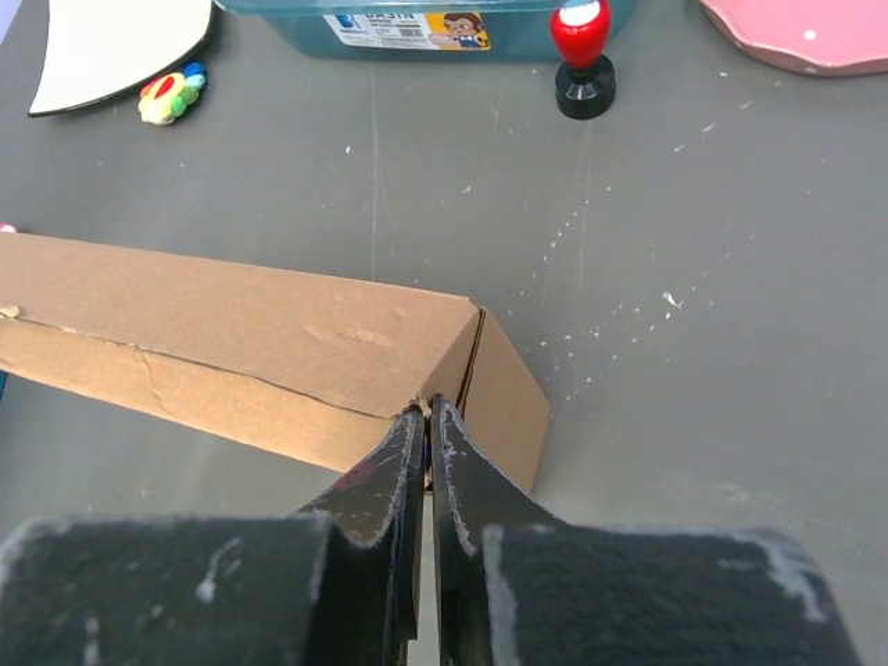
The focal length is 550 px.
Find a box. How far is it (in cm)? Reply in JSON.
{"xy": [292, 364], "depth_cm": 15.8}
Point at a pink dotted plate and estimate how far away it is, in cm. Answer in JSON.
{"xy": [822, 38], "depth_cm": 33.8}
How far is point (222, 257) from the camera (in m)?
0.445
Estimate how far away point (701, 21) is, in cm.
37.6
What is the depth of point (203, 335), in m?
0.172
